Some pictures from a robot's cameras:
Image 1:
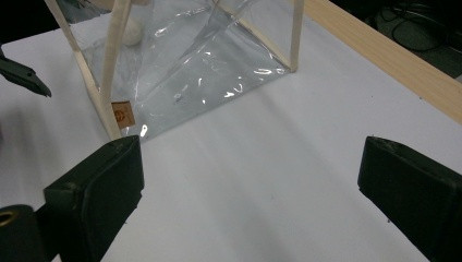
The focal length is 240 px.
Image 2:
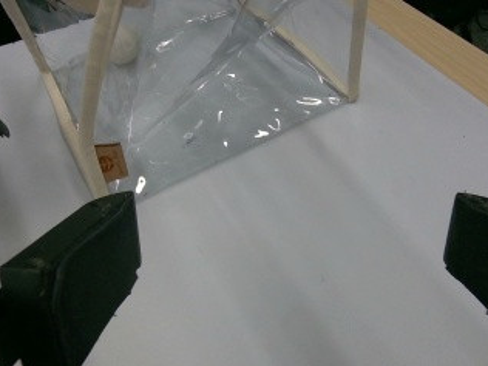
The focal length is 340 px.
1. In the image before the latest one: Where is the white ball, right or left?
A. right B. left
B. left
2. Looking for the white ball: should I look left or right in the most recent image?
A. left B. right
A. left
